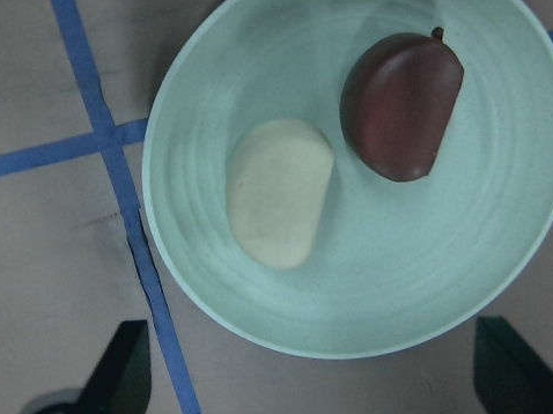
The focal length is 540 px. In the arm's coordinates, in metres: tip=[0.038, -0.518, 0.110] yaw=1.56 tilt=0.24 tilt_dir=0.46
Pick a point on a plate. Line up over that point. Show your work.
Plate: pixel (411, 256)
Going straight down, the gripper lands at: (278, 225)
Gap right in the image ~ 0.075 m
Gap up in the image ~ -0.043 m
Image right, in the arm's axes = (cos(yaw), sin(yaw)) = (cos(1.56), sin(1.56)) = (0.011, 1.000)
Image up, in the arm's axes = (-sin(yaw), cos(yaw)) = (-1.000, 0.011)
Move = gap right * image right + gap up * image up = 0.075 * (0.011, 1.000) + (-0.043) * (-1.000, 0.011) = (0.044, 0.075) m
Goal = tip + move = (0.038, -0.518) + (0.044, 0.075) = (0.082, -0.443) m
Length of the move = sqrt(0.044**2 + 0.075**2) = 0.087 m
Lined up before moving (within 0.02 m)? 0.087 >= 0.02, so no
